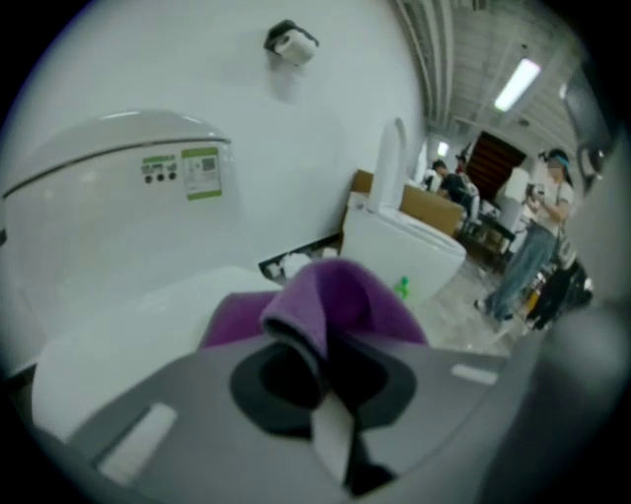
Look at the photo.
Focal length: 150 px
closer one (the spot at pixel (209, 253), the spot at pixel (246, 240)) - the spot at pixel (209, 253)
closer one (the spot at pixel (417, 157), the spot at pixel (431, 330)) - the spot at pixel (431, 330)
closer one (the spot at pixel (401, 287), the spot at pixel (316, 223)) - the spot at pixel (401, 287)
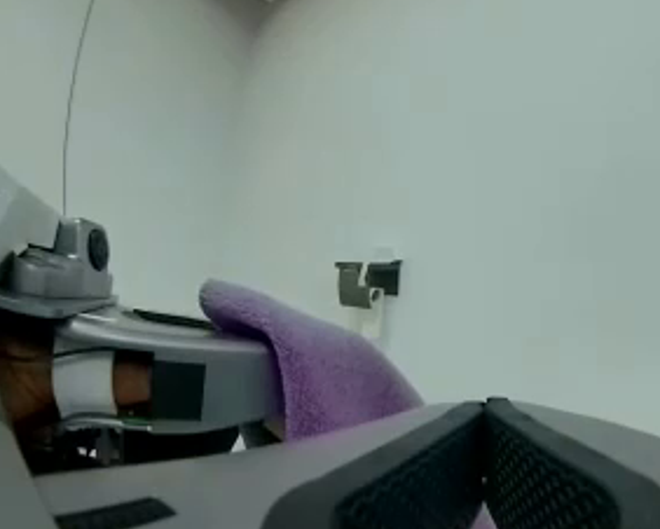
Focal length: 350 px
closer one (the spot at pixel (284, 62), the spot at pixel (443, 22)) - the spot at pixel (443, 22)
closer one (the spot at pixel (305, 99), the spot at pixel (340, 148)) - the spot at pixel (340, 148)
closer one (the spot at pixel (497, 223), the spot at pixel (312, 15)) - the spot at pixel (497, 223)
